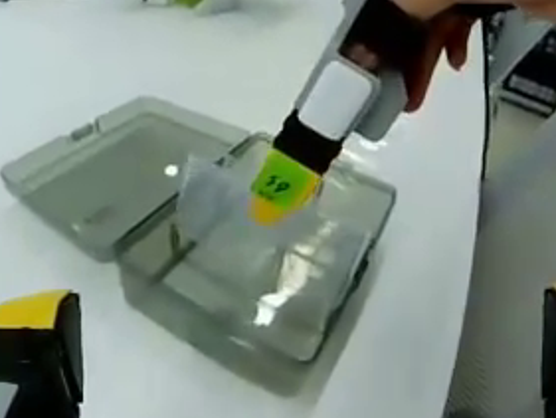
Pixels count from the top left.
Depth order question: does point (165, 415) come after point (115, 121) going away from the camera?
Nope.

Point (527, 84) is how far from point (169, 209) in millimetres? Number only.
3059

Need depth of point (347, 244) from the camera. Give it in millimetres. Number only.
302

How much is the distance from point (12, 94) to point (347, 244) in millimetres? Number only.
362

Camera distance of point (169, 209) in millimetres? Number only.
245

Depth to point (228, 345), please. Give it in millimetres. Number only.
198

